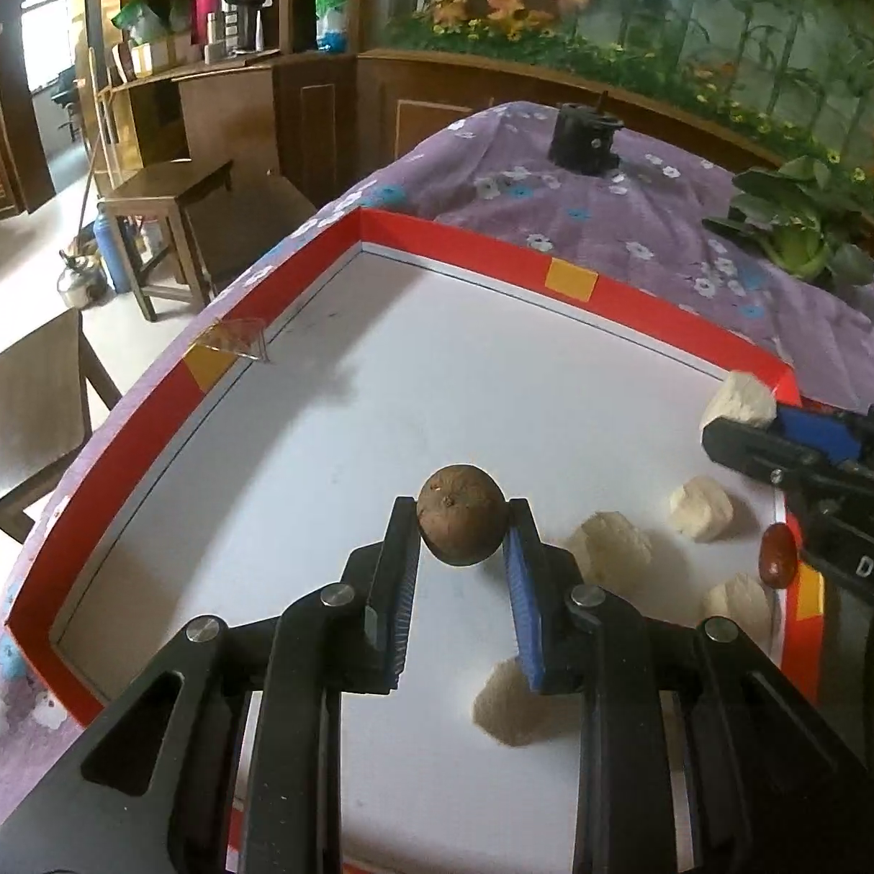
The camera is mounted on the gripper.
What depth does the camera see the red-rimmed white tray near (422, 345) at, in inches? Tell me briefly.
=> 7.9 inches, roughly.
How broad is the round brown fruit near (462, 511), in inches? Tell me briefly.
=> It's about 0.9 inches across.
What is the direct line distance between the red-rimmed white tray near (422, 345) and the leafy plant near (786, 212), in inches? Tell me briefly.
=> Somewhere around 12.8 inches.
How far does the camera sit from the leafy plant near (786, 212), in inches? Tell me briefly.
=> Roughly 10.5 inches.
